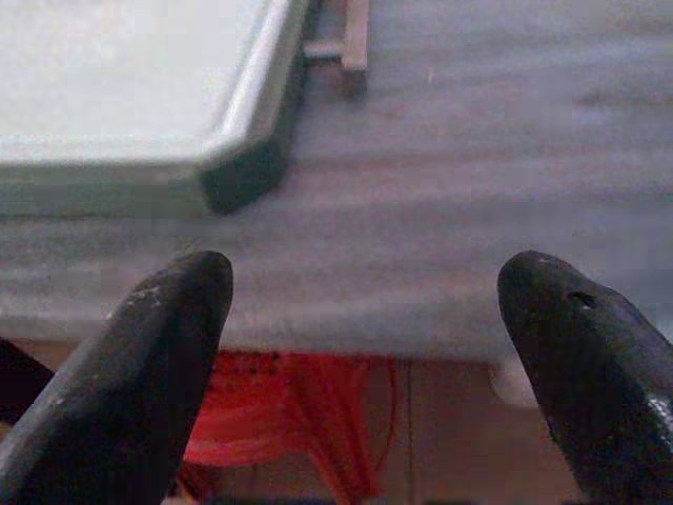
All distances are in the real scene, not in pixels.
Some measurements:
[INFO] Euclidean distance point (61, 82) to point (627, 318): 0.218 metres.
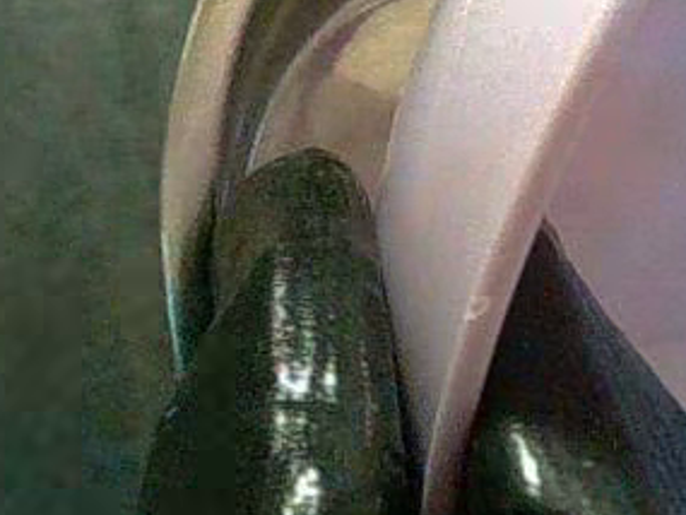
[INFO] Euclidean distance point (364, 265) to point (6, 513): 0.072 metres.
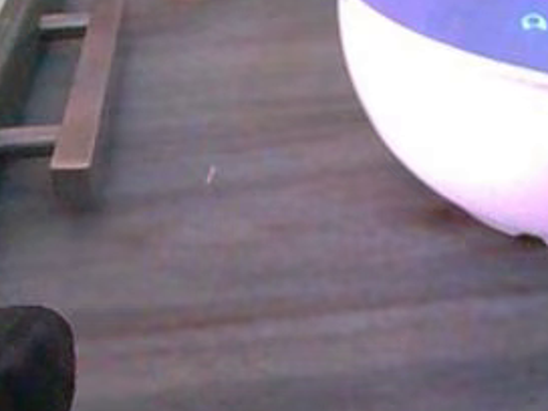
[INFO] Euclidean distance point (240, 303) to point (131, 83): 0.122 metres.
